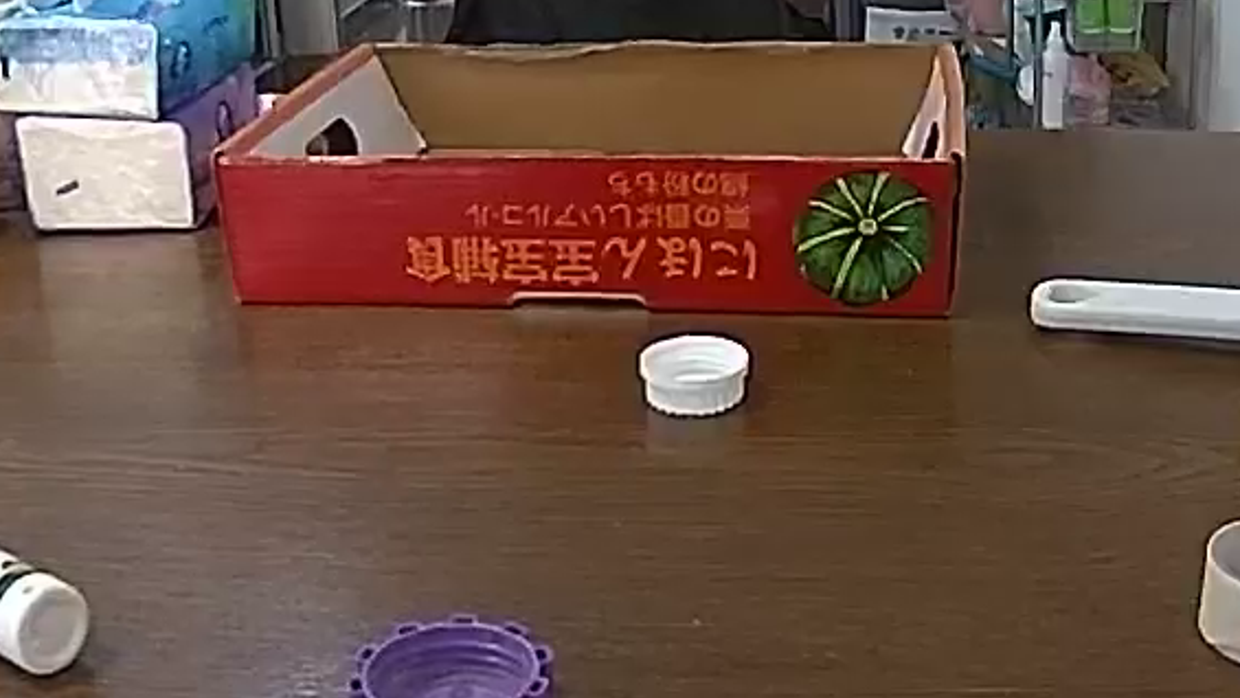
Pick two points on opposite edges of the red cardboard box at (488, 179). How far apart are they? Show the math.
Physical span ≈ 32.2 cm
Endpoints: (218, 179), (960, 179)
Apparent span = 960 − 218 = 742 px
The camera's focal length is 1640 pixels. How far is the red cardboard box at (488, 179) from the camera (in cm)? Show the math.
Depth = focal length × physical span ÷ apparent span = 1640 × 32.2 ÷ 742 = 71.2 cm
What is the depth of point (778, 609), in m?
0.483
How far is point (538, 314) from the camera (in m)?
0.709
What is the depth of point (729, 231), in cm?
68.4
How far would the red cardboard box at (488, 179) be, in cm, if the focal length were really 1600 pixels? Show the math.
Depth = focal length × physical span ÷ apparent span = 1600 × 32.2 ÷ 742 = 69.4 cm
